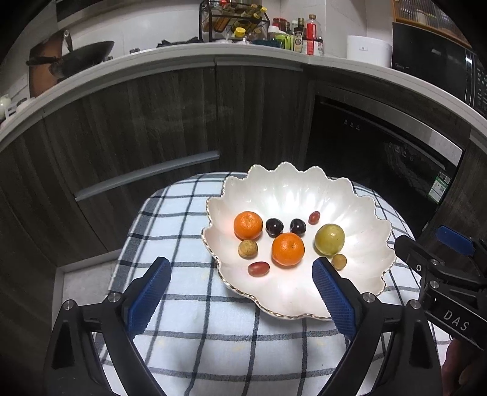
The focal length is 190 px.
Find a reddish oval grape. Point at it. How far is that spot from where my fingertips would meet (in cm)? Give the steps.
Where the fingertips would meet: at (241, 256), depth ~ 13.1 cm
Reddish oval grape: at (259, 268), depth ~ 23.8 cm
Ahead = object depth - fingertip depth = 23.8 - 13.1 = 10.7 cm
Right of the fingertips ~ 2.4 cm
Down from the fingertips ~ 4.6 cm
Straight-line distance = sqrt(ahead**2 + right**2 + down**2) = sqrt(10.7**2 + 2.4**2 + 4.6**2) = 11.9 cm
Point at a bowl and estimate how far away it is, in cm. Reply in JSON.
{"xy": [285, 193], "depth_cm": 35.0}
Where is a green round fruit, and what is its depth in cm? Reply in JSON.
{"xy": [330, 237], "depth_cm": 24.7}
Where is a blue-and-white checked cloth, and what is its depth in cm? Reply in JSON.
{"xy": [207, 341], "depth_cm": 17.8}
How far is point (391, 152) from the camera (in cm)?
42.1
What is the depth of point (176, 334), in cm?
18.1
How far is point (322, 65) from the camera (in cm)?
49.7
